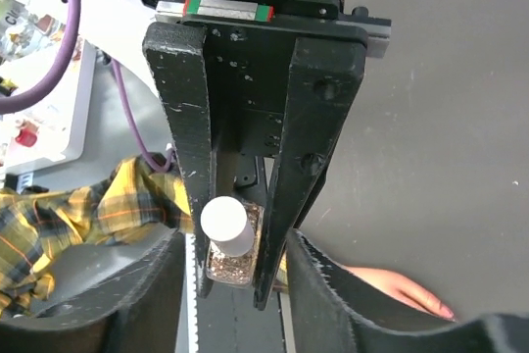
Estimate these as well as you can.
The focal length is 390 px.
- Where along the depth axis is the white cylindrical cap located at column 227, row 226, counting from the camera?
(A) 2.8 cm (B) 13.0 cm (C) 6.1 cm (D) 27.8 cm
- (B) 13.0 cm
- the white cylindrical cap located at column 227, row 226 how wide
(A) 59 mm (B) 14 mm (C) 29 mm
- (B) 14 mm
